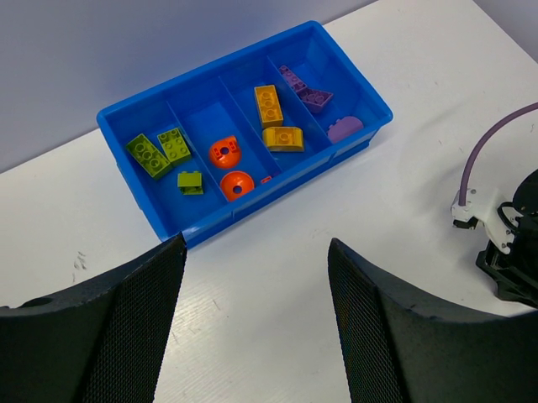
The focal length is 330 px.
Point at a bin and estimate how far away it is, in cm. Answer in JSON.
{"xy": [211, 225], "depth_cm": 40.1}
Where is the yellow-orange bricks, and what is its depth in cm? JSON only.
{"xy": [269, 104], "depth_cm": 51.2}
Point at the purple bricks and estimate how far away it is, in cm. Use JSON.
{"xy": [307, 93], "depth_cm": 52.6}
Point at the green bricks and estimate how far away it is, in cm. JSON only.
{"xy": [176, 148], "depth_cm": 47.0}
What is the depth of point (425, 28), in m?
0.621
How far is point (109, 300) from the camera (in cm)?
8.0
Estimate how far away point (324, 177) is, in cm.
50.3
